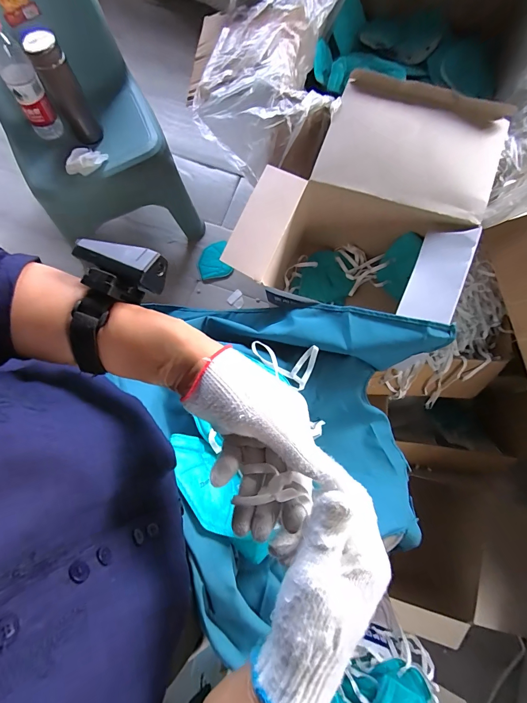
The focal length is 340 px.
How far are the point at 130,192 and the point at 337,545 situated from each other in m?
0.870

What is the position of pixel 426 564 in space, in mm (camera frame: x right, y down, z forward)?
(372, 487, 781)

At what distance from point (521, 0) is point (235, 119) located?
685 millimetres

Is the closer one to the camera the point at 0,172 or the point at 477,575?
the point at 477,575

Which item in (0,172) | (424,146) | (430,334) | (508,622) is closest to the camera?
(430,334)

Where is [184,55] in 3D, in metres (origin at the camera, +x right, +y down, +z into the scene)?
(-0.260, -0.974, 1.126)

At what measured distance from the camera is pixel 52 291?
0.878 ft

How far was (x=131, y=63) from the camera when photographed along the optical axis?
3.661 feet

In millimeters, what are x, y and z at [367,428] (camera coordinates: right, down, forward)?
(165, 123, 545)

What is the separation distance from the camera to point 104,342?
26.5 centimetres

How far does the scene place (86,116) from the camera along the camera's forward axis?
28.63 inches

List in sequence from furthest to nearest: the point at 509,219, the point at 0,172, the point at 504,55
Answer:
the point at 0,172 > the point at 504,55 > the point at 509,219

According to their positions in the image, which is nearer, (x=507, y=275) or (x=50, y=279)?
(x=50, y=279)

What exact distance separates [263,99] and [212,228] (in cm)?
55.3

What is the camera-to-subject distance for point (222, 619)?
1.231 ft

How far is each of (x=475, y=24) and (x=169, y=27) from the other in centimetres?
96.8

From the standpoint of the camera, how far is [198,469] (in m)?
0.393

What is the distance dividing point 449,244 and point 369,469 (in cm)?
34.6

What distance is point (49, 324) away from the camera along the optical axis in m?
0.267

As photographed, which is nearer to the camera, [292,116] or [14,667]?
[14,667]

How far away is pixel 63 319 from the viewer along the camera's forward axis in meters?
0.265

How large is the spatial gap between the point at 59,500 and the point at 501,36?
115.6 centimetres

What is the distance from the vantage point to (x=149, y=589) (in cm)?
25.5
